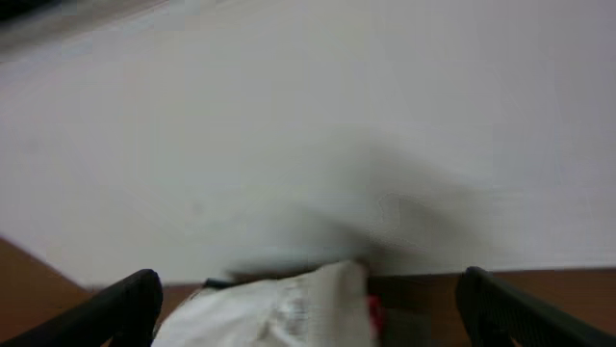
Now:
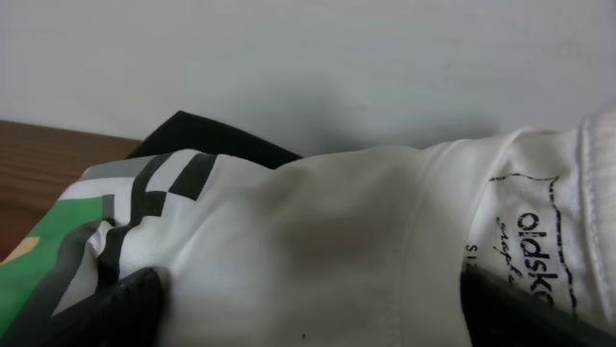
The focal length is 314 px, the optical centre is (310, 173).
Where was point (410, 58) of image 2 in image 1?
[293, 234]
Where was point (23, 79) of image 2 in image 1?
[135, 266]
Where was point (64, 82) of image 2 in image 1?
[153, 264]
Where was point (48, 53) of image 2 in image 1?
[145, 255]
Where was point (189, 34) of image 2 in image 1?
[201, 240]
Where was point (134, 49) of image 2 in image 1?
[181, 248]
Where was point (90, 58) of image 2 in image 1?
[163, 254]
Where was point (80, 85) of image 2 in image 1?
[160, 264]
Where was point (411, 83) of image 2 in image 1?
[301, 241]
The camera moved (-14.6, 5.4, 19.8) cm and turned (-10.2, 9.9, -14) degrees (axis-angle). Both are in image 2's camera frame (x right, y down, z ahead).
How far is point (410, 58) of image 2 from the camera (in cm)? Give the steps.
In image 1: (293, 234)
Lens distortion: small
Corrected for the turn = (293, 234) rotated by (10.2, -9.9, 14) degrees = (231, 166)
Shift in x = 231 - 410 = -179 px
Pixels from centre = 231 - 310 = -79 px
Depth = (focal length * move right - pixels from centre * move ahead) / shift = (314 * (-14.6) - (-79) * 19.8) / (-179) = (-4584.4 - (-1564.2)) / (-179) = -3020.2 / (-179) = 16.9 cm
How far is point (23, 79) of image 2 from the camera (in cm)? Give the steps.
In image 1: (135, 266)
Lens distortion: small
Corrected for the turn = (135, 266) rotated by (10.2, -9.9, 14) degrees = (49, 160)
Shift in y = 160 - 79 = 81 px
Pixels from centre = 160 - 173 = -13 px
Depth = (focal length * move down - pixels from centre * move ahead) / shift = (314 * 5.4 - (-13) * 19.8) / 81 = (1695.6 - (-257.4)) / 81 = 1953 / 81 = 24.1 cm
